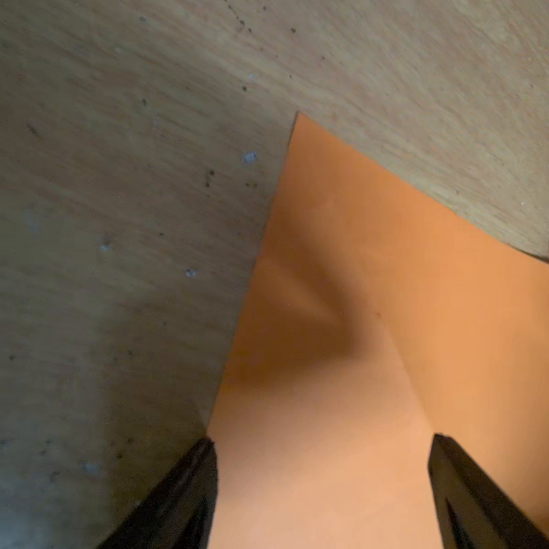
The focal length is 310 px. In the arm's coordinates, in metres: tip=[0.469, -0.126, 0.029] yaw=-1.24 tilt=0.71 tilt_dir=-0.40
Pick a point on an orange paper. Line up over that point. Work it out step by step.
Orange paper: pixel (391, 309)
Going straight down, the gripper lands at: (291, 427)
Offset right in the image ≈ 0.046 m
Offset up in the image ≈ 0.039 m
Image right, in the arm's axes = (cos(yaw), sin(yaw)) = (cos(-1.24), sin(-1.24)) = (0.325, -0.946)
Image up, in the arm's axes = (-sin(yaw), cos(yaw)) = (0.946, 0.325)
Move = offset right × image right + offset up × image up = 0.046 × (0.325, -0.946) + 0.039 × (0.946, 0.325) = (0.052, -0.031) m
Target = tip + move = (0.469, -0.126) + (0.052, -0.031) = (0.521, -0.157) m
Distance to move = √(0.052² + (-0.031)²) = 0.061 m
Lined up before the move (within 0.02 m)? 0.061 ≥ 0.02, so no
